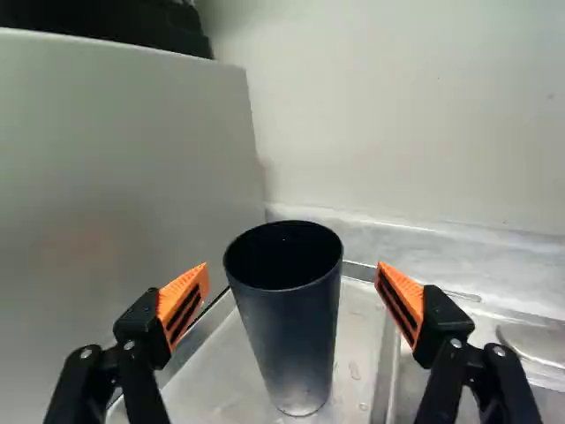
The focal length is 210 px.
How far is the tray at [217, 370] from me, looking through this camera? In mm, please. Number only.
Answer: 244
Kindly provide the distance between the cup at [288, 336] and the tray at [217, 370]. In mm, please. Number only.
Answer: 167
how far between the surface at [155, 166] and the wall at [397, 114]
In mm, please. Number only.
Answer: 310
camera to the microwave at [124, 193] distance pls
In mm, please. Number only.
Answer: 181
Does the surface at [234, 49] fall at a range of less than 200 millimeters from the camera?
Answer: no
